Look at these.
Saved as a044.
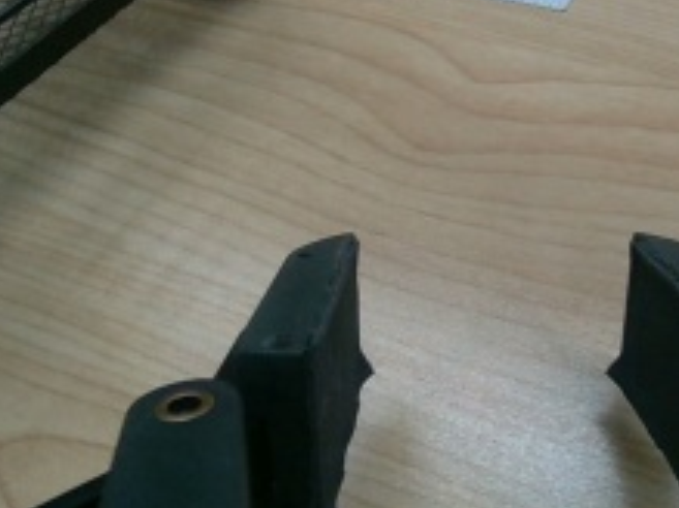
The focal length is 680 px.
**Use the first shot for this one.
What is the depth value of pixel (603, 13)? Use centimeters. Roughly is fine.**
It's roughly 17cm from the lens.

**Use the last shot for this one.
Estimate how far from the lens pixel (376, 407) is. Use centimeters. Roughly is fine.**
Roughly 12cm.

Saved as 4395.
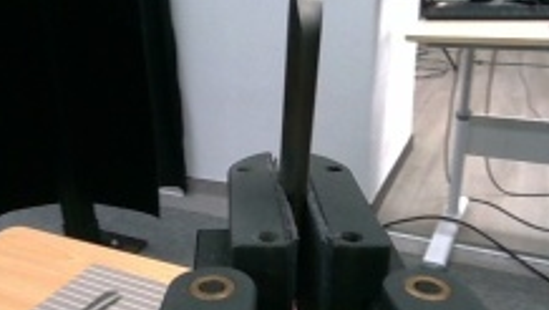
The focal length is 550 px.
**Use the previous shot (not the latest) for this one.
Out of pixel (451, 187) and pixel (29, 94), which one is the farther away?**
It's pixel (29, 94).

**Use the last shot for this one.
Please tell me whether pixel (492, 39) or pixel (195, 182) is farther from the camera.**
Pixel (195, 182) is more distant.

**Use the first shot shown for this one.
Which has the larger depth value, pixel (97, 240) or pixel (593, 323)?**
Pixel (97, 240) sits farther back.

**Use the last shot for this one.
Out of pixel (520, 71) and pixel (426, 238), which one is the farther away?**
Pixel (520, 71) sits farther back.

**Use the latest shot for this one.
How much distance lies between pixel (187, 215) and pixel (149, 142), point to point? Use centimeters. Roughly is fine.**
~56cm

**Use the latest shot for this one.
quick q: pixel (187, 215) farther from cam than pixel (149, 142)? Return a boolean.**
True

